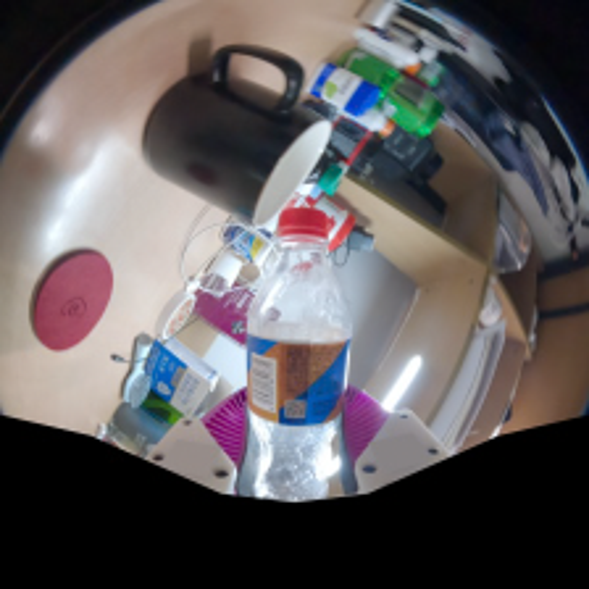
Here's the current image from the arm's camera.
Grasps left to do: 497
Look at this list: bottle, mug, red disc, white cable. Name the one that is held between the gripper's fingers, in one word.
Bottle
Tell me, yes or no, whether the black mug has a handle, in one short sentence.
Yes, the black mug has a handle.
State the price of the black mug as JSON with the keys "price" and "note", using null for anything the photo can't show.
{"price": null, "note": "The photo doesn't show what the mug cost, so I can't tell."}
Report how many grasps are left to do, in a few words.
497 grasps left
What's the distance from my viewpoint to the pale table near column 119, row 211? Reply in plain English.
I'd estimate 5.0 in.
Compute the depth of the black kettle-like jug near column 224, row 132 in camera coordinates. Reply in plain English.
3.7 in from the camera.
